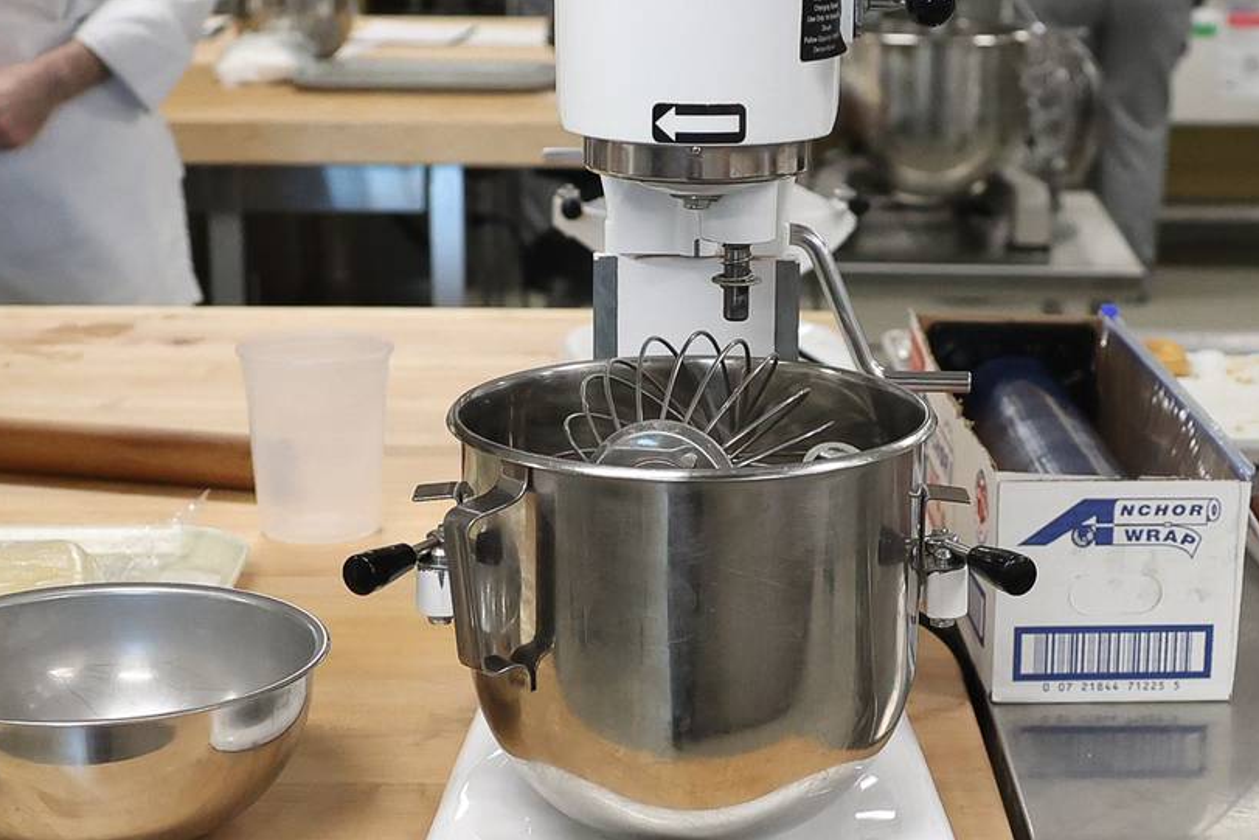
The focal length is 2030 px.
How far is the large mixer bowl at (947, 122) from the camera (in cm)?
305.7
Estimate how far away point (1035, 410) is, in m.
1.548
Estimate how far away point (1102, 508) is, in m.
1.266
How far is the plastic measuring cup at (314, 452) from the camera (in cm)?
152.4
